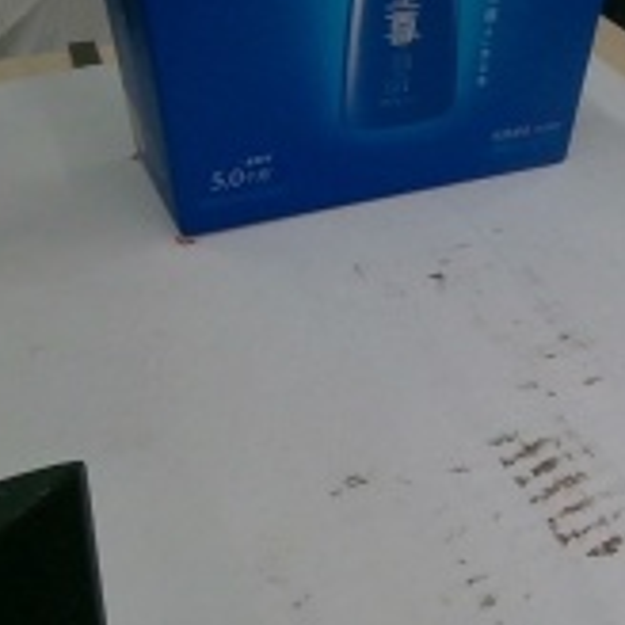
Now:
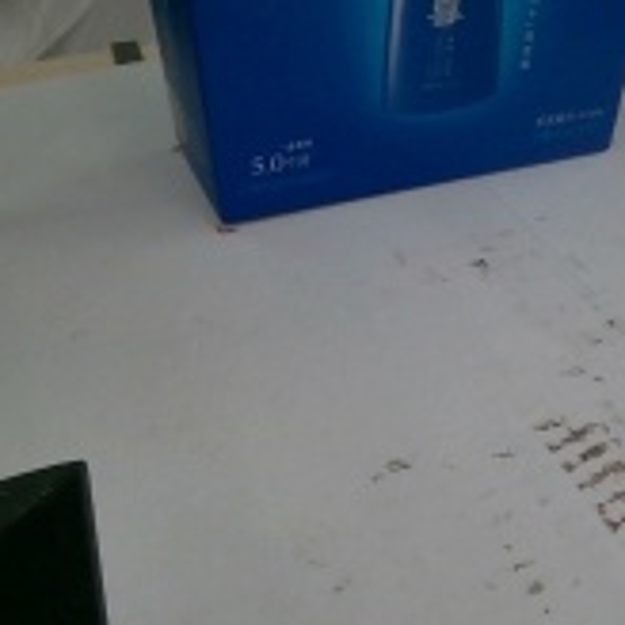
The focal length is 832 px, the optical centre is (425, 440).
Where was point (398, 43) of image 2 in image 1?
[356, 59]
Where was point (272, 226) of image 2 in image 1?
[232, 238]
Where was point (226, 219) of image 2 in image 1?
[186, 230]
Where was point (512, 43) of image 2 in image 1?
[469, 59]
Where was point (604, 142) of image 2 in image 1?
[559, 154]
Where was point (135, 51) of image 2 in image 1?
[93, 53]
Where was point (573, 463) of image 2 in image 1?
[525, 477]
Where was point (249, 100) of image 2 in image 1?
[208, 115]
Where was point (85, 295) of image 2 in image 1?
[44, 308]
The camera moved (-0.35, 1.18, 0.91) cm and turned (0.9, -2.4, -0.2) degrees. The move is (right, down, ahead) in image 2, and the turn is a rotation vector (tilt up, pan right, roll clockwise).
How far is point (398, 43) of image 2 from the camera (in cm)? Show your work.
Same point in image 1: (356, 59)
Lens distortion: small
Corrected for the turn = (356, 59) rotated by (-0.9, 2.4, 0.2) degrees = (393, 75)
Parallax in y = 75 - 43 = 32 px
Pixels from centre = 75 - 440 = -365 px
Depth = (focal length * move down - pixels from centre * move ahead) / parallax = (832 * 1.18 - (-365) * 0.91) / 32 = (981.76 - (-332.15)) / 32 = 1313.91 / 32 = 41.1 cm
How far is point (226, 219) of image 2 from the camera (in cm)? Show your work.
Same point in image 1: (186, 230)
Lens distortion: small
Corrected for the turn = (186, 230) rotated by (-0.9, 2.4, 0.2) degrees = (225, 245)
Parallax in y = 245 - 219 = 26 px
Pixels from centre = 245 - 440 = -195 px
Depth = (focal length * move down - pixels from centre * move ahead) / parallax = (832 * 1.18 - (-195) * 0.91) / 26 = (981.76 - (-177.45)) / 26 = 1159.21 / 26 = 44.6 cm
